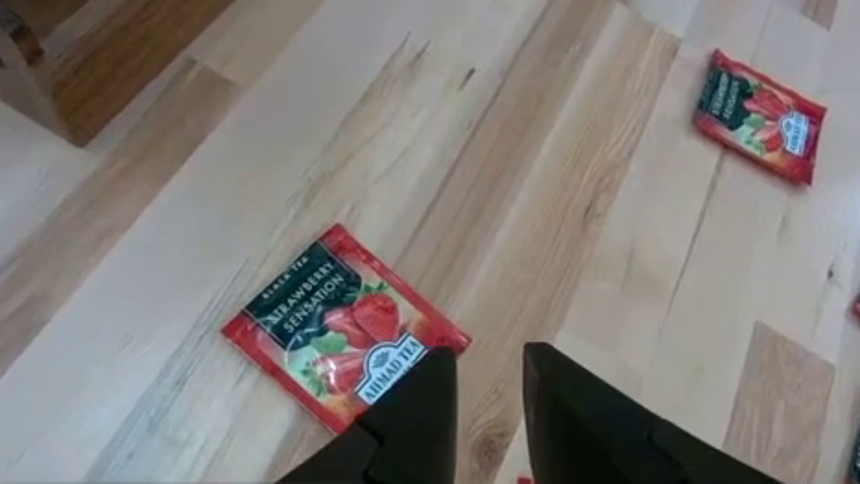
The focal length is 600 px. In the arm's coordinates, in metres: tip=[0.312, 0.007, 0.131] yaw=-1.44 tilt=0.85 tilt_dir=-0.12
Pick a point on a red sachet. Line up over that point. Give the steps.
Red sachet: at (346, 324)
Going straight down, the gripper lands at: (372, 474)
Error right in the picture ≈ -0.014 m
Error up in the picture ≈ 0.055 m
Picture right, in the arm's axes = (cos(yaw), sin(yaw)) = (cos(-1.44), sin(-1.44)) = (0.130, -0.991)
Picture up, in the arm's axes = (-sin(yaw), cos(yaw)) = (0.991, 0.130)
Move = error right × picture right + error up × picture up = -0.014 × (0.130, -0.991) + 0.055 × (0.991, 0.130) = (0.053, 0.021) m
New position = tip + move = (0.312, 0.007) + (0.053, 0.021) = (0.365, 0.028) m
Distance to move = √(0.053² + 0.021²) = 0.057 m
Lined up before the move (within 0.02 m)? 0.057 ≥ 0.02, so no
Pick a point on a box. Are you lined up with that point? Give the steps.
Box: at (76, 50)
Going straight down, the gripper lands at: (372, 474)
Error right in the picture ≈ -0.122 m
Error up in the picture ≈ 0.134 m
Picture right, in the arm's axes = (cos(yaw), sin(yaw)) = (cos(-1.44), sin(-1.44)) = (0.130, -0.991)
Picture up, in the arm's axes = (-sin(yaw), cos(yaw)) = (0.991, 0.130)
Move = error right × picture right + error up × picture up = -0.122 × (0.130, -0.991) + 0.134 × (0.991, 0.130) = (0.117, 0.138) m
New position = tip + move = (0.312, 0.007) + (0.117, 0.138) = (0.429, 0.145) m
Distance to move = √(0.117² + 0.138²) = 0.181 m
Lined up (within 0.02 m)? 0.181 ≥ 0.02, so no
